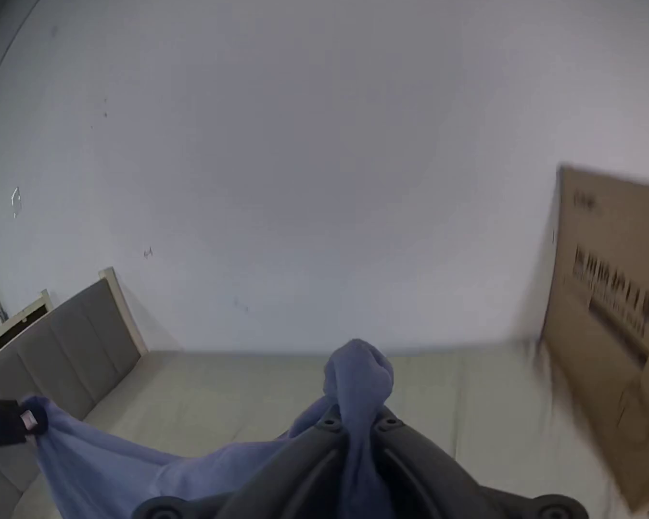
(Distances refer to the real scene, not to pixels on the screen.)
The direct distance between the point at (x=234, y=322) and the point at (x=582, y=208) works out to 1046 millimetres.
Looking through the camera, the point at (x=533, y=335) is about 656 millimetres away.
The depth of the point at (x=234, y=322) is 869 millimetres.
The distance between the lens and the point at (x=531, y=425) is 386 millimetres.
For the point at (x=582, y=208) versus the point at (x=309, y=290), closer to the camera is the point at (x=582, y=208).
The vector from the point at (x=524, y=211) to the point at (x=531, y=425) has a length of 522 millimetres.
